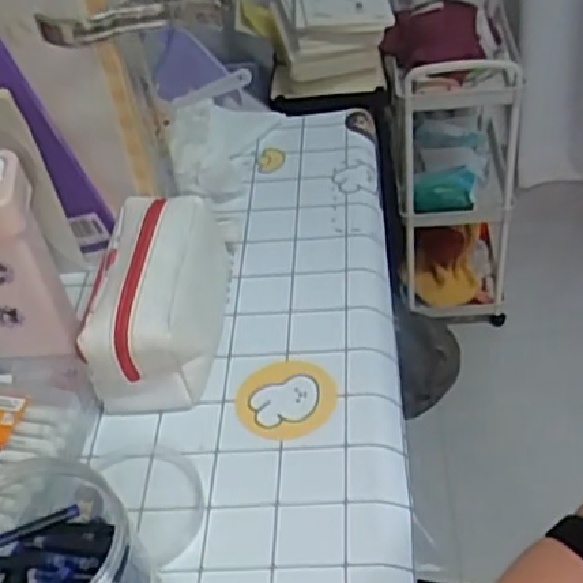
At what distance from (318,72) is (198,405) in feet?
2.973

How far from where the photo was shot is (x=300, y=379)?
2.147 ft

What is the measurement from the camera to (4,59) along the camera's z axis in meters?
0.645

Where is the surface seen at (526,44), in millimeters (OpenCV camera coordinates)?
(528, -551, 1821)

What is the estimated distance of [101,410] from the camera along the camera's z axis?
2.119 ft

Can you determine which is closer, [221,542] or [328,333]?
[221,542]

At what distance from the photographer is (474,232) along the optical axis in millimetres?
1802

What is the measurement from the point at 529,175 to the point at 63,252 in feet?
4.737

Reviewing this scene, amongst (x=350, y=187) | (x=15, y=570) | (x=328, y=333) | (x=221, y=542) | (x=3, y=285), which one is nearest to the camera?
(x=15, y=570)

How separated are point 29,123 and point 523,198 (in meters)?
1.491

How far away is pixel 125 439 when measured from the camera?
629 millimetres

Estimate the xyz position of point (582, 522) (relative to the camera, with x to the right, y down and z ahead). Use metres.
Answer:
(0.170, 0.135, 0.448)

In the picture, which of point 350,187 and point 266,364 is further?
point 350,187

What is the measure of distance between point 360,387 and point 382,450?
0.063 meters

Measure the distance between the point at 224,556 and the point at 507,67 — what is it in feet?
3.639

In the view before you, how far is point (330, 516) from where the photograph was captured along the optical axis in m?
0.549

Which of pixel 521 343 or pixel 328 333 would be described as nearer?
pixel 328 333

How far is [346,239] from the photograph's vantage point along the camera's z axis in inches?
30.94

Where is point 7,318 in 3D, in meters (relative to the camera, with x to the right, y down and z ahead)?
(-0.225, 0.022, 0.650)

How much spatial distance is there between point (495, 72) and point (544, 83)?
502mm

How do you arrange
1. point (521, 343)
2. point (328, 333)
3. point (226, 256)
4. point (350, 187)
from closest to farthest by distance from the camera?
point (328, 333)
point (226, 256)
point (350, 187)
point (521, 343)

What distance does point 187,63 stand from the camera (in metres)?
1.197

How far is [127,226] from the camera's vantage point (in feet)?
2.292
